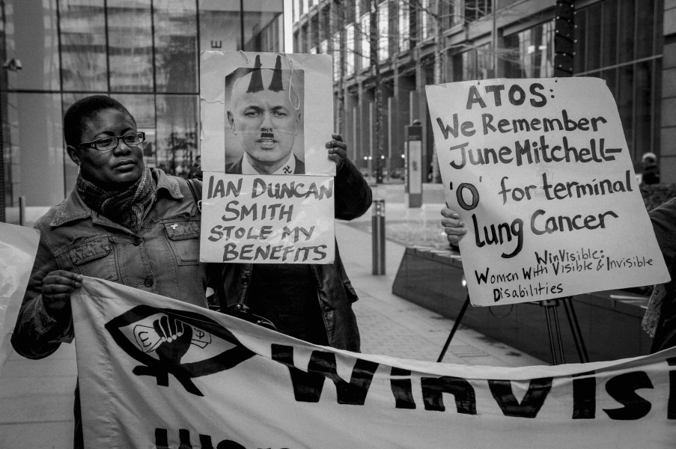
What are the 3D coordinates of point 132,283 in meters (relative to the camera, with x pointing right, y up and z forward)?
(-0.77, -0.22, 2.71)

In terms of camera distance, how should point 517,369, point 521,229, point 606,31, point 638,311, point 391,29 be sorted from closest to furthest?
point 517,369
point 521,229
point 638,311
point 606,31
point 391,29

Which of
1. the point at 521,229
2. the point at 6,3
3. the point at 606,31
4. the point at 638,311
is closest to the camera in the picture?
the point at 521,229

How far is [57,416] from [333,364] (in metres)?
3.14

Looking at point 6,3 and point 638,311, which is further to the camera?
point 6,3

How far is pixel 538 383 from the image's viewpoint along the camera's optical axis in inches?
106

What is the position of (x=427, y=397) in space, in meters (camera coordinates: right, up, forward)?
(0.33, -0.64, 2.67)

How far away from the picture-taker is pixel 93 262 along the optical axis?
2.67 m

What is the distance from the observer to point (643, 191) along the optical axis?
10.1m

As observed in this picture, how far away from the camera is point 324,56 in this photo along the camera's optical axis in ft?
10.0

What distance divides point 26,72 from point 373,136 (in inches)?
2016

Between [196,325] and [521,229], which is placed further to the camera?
[521,229]

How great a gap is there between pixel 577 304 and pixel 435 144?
3437 millimetres

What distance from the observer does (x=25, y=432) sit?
4734 millimetres

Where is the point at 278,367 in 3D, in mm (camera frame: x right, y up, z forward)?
(-223, -532, 2697)

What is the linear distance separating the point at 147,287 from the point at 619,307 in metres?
4.26

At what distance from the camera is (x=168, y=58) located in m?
21.2

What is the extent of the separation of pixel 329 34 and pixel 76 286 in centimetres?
3256

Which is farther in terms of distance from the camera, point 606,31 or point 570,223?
point 606,31

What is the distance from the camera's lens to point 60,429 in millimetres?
4801

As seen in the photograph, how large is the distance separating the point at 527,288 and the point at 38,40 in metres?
19.9

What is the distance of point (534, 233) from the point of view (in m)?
3.24

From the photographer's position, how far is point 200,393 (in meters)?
2.67
